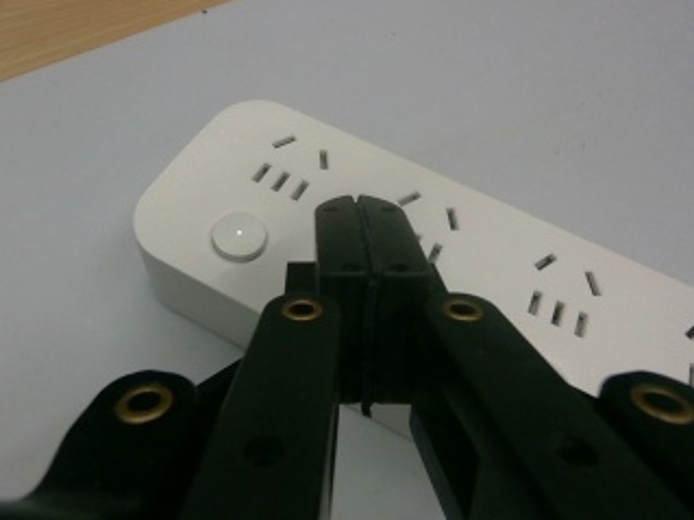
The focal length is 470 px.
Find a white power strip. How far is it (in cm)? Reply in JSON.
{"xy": [612, 318], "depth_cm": 12.6}
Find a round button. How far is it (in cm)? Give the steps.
Location: (240, 233)
Endpoints: (212, 238), (266, 238)
Apparent size = 266 - 212 = 54 px
Real size ≈ 1.4 cm
Distance = focal length · real size / apparent size = 470 · 1.4 / 54 = 12.2 cm
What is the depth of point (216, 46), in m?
0.214
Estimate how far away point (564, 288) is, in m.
0.129
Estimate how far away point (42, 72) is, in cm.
19.6
